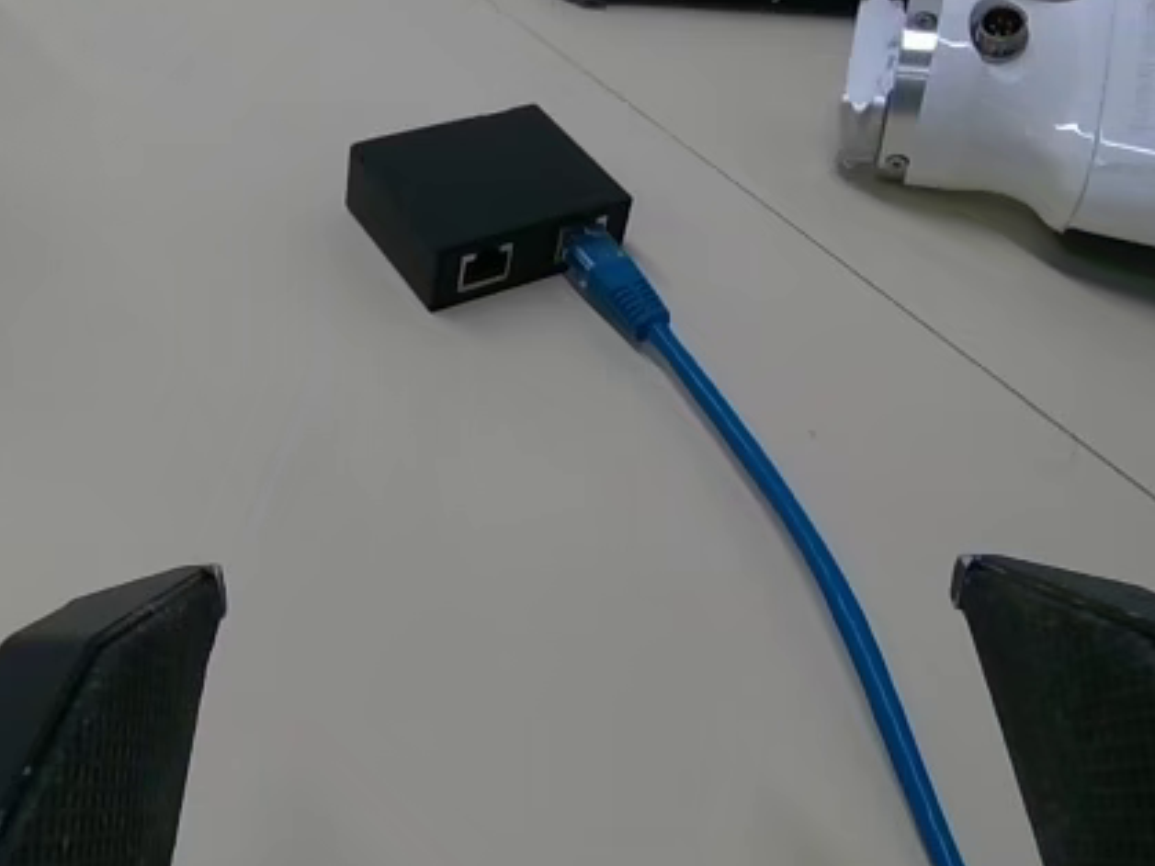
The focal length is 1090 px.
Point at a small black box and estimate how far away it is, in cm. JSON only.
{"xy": [469, 202], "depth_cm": 25.4}
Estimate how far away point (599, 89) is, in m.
0.33
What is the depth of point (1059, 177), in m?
0.27
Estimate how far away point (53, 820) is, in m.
0.07
